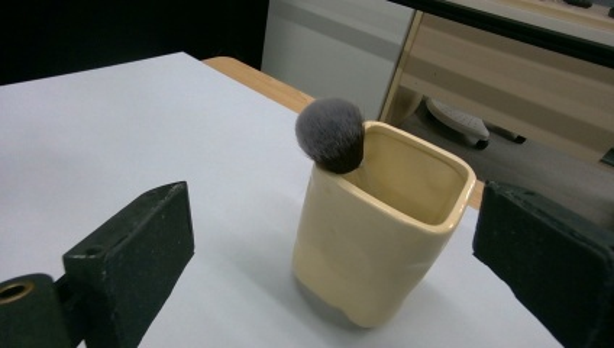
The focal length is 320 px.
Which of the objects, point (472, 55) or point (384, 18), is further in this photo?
point (384, 18)

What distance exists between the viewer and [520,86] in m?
1.13

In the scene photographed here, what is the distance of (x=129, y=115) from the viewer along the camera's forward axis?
0.38m

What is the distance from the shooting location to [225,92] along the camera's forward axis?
1.501 ft

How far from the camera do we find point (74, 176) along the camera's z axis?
11.24 inches

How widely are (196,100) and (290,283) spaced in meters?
0.30

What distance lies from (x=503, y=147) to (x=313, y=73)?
1155mm

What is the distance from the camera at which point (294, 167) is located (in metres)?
0.35

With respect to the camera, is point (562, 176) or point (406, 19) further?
point (562, 176)

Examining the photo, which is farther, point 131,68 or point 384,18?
point 384,18

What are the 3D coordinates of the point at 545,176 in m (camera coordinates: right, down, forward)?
(1.231, 0.014, 1.611)

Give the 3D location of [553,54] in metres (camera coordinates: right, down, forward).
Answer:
(0.815, -0.392, 1.028)

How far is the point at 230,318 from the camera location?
0.21m

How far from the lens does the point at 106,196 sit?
27.3 centimetres

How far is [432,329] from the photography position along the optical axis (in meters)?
0.23

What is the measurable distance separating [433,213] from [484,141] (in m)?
1.72

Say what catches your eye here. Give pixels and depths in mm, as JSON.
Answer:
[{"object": "cup", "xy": [377, 239], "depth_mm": 164}]
